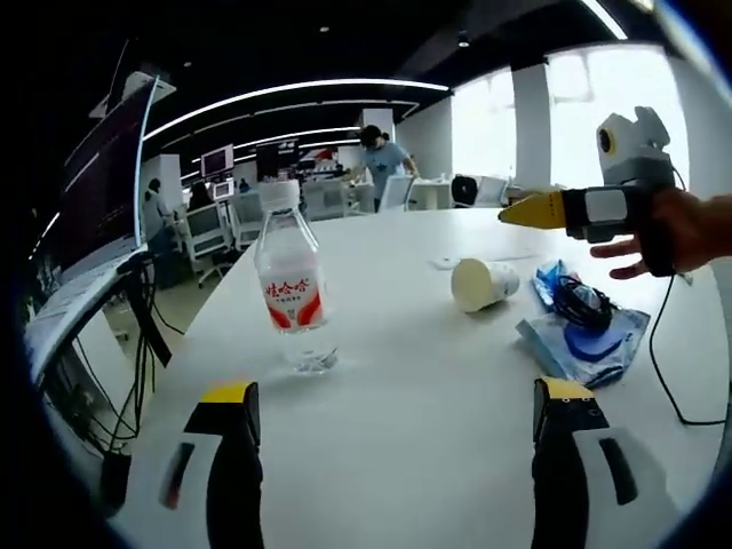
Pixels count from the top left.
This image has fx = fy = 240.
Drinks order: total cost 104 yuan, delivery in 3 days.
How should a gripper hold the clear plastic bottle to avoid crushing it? Grip it gently around the middle and keep it upright.
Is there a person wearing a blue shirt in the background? Yes, a person in a blue shirt is in the background.
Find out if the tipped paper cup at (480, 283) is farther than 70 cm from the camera no
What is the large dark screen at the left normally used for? Displaying a computer's output
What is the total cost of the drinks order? 104 yuan
